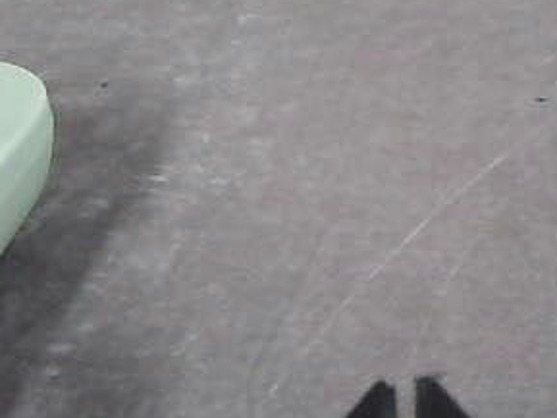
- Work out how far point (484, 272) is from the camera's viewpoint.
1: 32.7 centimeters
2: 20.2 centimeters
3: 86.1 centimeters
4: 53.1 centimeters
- 1
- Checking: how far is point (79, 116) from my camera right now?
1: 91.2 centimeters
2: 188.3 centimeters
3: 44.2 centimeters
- 3
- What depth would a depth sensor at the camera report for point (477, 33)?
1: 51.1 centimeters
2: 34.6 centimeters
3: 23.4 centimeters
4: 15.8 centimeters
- 1
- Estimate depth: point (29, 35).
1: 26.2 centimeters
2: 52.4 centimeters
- 2
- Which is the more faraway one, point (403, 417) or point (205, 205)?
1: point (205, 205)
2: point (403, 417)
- 1
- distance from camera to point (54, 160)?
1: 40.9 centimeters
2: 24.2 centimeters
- 1
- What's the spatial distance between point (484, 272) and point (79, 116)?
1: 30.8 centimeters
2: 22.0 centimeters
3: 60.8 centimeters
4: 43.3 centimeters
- 2
